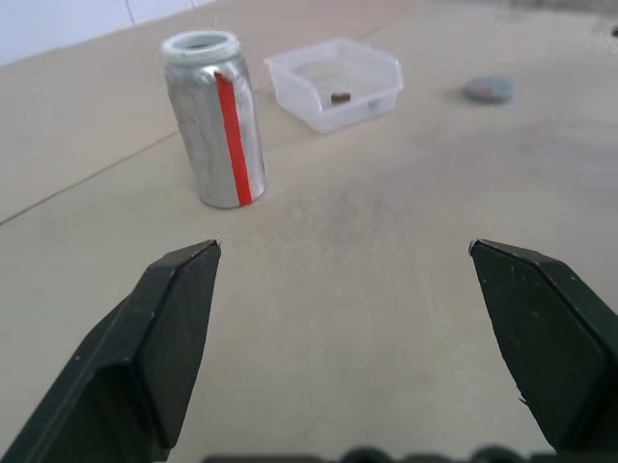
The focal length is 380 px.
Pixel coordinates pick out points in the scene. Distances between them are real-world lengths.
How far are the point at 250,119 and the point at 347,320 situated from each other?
0.155m

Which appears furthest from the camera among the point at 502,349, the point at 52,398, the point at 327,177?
the point at 327,177

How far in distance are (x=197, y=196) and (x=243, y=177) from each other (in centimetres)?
6.2

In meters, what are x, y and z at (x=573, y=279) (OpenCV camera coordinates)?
(0.050, 0.009, 0.072)

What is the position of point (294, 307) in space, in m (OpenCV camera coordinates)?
(-0.013, 0.047, 0.237)

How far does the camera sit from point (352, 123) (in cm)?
40.5

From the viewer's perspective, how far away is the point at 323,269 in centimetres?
25.9

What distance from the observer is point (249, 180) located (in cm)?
29.6

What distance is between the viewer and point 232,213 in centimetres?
31.1

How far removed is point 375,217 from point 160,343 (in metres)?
0.244

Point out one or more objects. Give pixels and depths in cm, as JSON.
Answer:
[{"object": "jar", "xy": [214, 117], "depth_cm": 25.0}]

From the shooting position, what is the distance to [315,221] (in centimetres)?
29.8

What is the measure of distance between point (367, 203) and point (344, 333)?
0.409 feet

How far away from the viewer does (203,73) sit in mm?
235

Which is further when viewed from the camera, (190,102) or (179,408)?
(190,102)

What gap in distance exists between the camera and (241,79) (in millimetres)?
247

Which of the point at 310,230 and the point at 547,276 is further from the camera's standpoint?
the point at 310,230

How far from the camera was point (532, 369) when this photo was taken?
76mm
